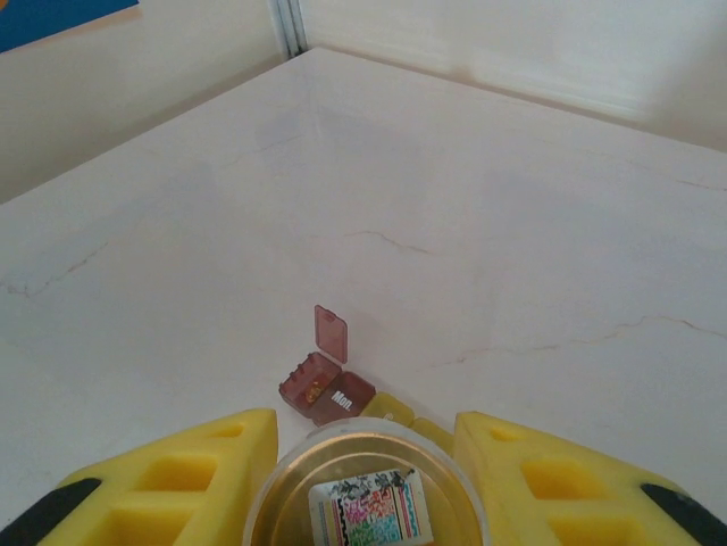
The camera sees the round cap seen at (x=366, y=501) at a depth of 2.8 inches.
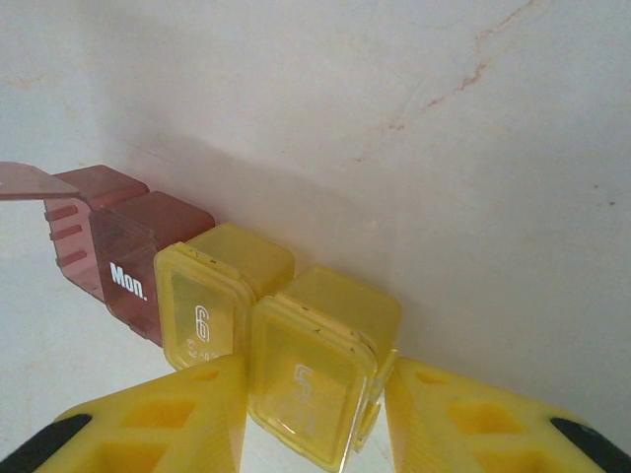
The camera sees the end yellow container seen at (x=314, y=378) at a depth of 3.1 inches.
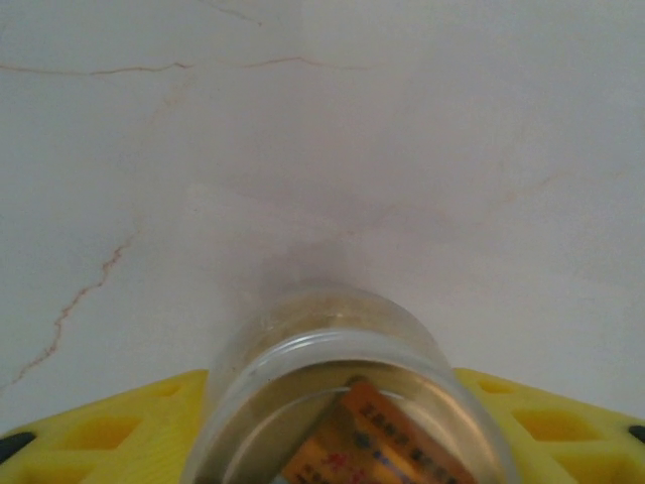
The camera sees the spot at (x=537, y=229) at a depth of 5.7 inches.
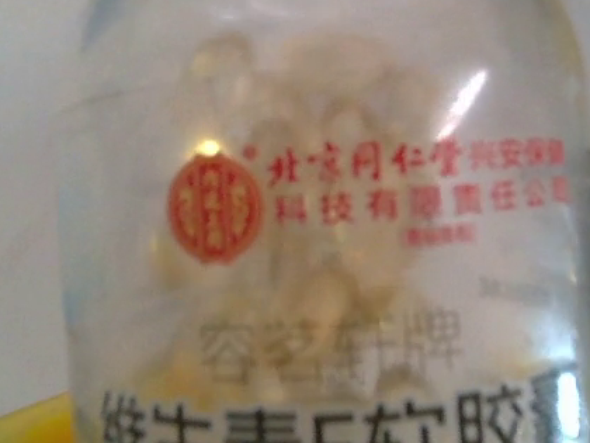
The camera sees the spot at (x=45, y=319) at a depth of 12.2 inches.
